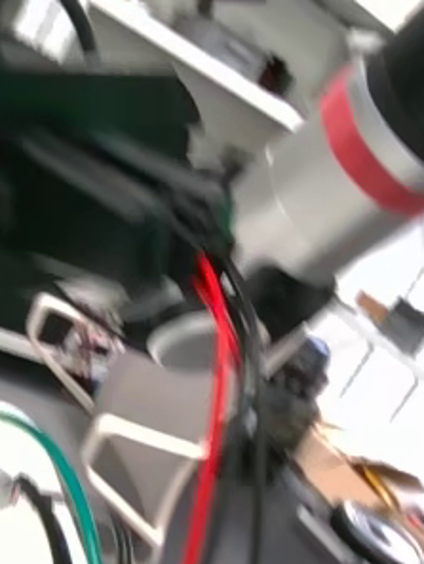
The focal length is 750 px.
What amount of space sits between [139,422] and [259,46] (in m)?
1.968

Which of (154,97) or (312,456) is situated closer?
(154,97)

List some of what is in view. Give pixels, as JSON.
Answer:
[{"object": "red wire", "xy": [196, 532]}]

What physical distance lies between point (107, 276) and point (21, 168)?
1.75 inches

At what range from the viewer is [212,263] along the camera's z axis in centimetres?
17.0

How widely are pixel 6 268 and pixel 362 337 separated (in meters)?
3.389

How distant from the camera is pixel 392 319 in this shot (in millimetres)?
3351

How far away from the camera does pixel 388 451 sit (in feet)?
10.942

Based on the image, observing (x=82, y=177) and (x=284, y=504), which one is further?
(x=284, y=504)

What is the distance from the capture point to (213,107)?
3.095m

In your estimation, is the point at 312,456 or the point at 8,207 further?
the point at 312,456

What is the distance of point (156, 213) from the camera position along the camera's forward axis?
0.546ft

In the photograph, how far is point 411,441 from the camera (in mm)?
3296

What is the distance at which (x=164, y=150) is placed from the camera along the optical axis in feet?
0.782

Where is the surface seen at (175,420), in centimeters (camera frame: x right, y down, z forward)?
(-7.0, 27.1, 143.0)

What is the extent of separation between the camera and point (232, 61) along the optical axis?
276.0 centimetres

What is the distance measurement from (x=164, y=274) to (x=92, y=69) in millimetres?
78

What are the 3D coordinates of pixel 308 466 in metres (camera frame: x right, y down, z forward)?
(0.433, 0.829, 3.303)
